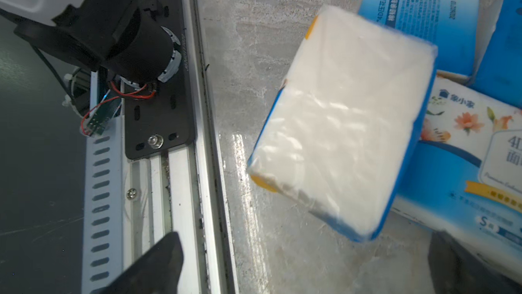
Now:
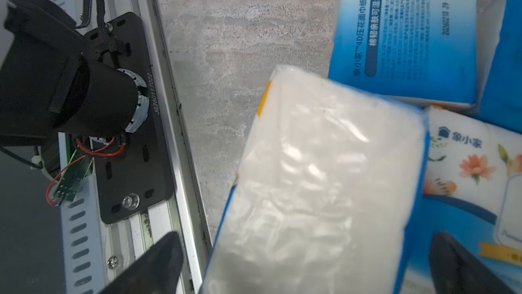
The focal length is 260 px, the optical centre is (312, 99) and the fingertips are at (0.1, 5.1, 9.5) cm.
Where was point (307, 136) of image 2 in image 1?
[343, 55]
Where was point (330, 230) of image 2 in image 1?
[357, 119]
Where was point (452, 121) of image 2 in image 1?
[451, 86]
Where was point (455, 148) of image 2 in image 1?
[452, 107]
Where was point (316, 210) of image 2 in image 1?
[347, 105]
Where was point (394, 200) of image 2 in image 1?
[407, 103]
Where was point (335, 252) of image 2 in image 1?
[360, 135]
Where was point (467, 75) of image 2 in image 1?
[466, 51]
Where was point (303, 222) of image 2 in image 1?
[336, 112]
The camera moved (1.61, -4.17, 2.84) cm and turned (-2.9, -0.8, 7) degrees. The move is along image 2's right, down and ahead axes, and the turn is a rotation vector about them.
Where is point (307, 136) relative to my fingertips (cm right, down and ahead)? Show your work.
In image 1: (343, 55)
Lens distortion: small
With the camera's turn undone = (343, 55) rotated by (2.9, 0.8, -7) degrees = (341, 38)
Parallax in y = 38 - 136 = -98 px
Pixels from centre = 38 - 99 = -61 px
Depth = (focal length * move down - pixels from centre * move ahead) / parallax = (260 * (-4.17) - (-61) * 2.84) / (-98) = (-1084.2 - (-173.24)) / (-98) = -910.96 / (-98) = 9.3 cm
Right of the camera = (x - centre x) * depth / focal length = (307 - 312) * 9.3 / 260 = -0.2 cm
Down from the camera = (y - centre y) * depth / focal length = (136 - 99) * 9.3 / 260 = 1.3 cm
From the fingertips = (right, down, depth) - fingertips = (-0.2, 1.3, 9.3) - (0.1, 5.1, 9.5) = (-0.3, -3.8, -0.2) cm
Is that point where the fingertips would close? no
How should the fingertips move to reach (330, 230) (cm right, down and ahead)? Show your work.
In image 1: (357, 119)
Lens distortion: small
With the camera's turn undone = (357, 119) rotated by (2.9, 0.8, -7) degrees = (362, 100)
Parallax in y = 100 - 230 = -130 px
Pixels from centre = 100 - 99 = 1 px
Depth = (focal length * move down - pixels from centre * move ahead) / parallax = (260 * (-4.17) - 1 * 2.84) / (-130) = (-1084.2 - 2.84) / (-130) = -1087.04 / (-130) = 8.4 cm
Right of the camera ~ 0.6 cm
Down from the camera ~ 3.9 cm
From the fingertips = (right, down, depth) - fingertips = (0.6, 3.9, 8.4) - (0.1, 5.1, 9.5) = (0.5, -1.2, -1.1) cm
Is that point where the fingertips would close? maybe
